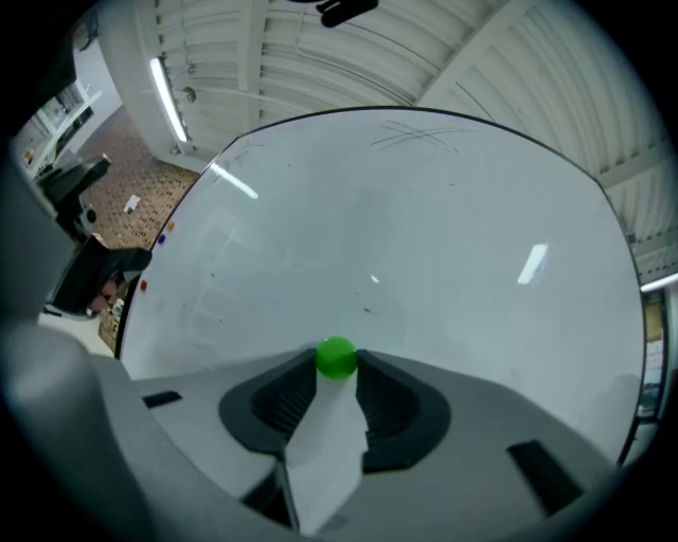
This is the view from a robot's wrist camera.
sensor-to-spot at (253, 144) distance = 340 mm.
sensor-to-spot at (423, 320) distance = 112 mm.
sensor-to-spot at (369, 283) distance = 132 mm.
sensor-to-spot at (336, 290) distance = 136 mm.
sensor-to-spot at (469, 213) distance = 135 mm.
sensor-to-spot at (301, 263) distance = 154 mm.
